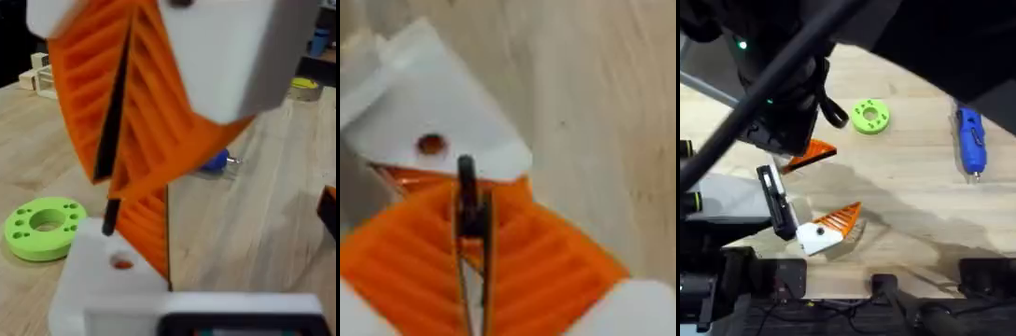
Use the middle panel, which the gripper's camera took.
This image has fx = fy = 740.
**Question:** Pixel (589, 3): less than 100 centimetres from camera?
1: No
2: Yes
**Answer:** 2

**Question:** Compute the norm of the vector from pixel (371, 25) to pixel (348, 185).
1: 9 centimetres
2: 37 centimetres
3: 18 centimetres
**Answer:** 1

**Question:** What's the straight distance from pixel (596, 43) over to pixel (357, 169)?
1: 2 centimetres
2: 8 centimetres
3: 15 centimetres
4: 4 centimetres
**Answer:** 3

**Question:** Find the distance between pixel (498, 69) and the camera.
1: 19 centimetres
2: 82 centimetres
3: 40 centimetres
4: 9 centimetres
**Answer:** 3

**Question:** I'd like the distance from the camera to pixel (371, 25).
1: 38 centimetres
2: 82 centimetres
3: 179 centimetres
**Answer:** 1

